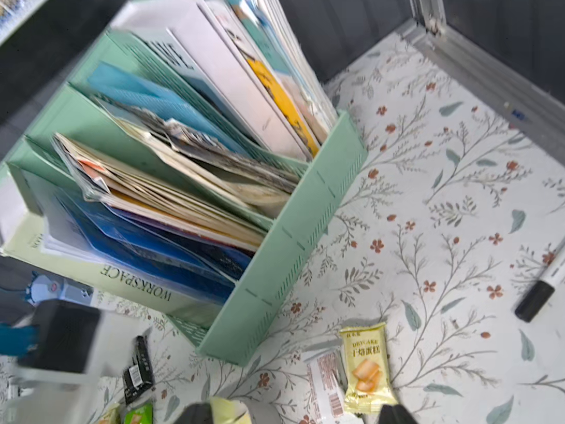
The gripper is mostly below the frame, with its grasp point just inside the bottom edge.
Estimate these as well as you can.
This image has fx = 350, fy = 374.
Operator: how much do we shift the wrist sideways to center the fingers on the yellow packet seen at (370, 394)
Tell me briefly.
Robot: Roughly 7.2 cm right for the yellow packet seen at (370, 394).
Operator: How far does the arm still need to advance before the fingertips are even with the yellow packet seen at (370, 394)? Tell me briefly.
Robot: Estimated 18.3 cm.
